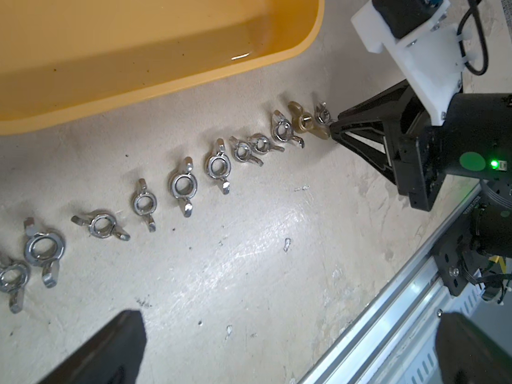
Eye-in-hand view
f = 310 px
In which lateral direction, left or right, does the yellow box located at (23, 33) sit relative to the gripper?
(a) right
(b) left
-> b
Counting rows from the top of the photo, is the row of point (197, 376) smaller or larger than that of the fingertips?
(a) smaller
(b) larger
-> b
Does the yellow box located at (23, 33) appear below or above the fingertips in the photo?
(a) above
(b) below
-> a
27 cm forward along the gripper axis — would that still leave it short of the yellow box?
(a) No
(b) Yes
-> a
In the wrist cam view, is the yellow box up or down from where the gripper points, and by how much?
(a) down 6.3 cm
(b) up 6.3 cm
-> b
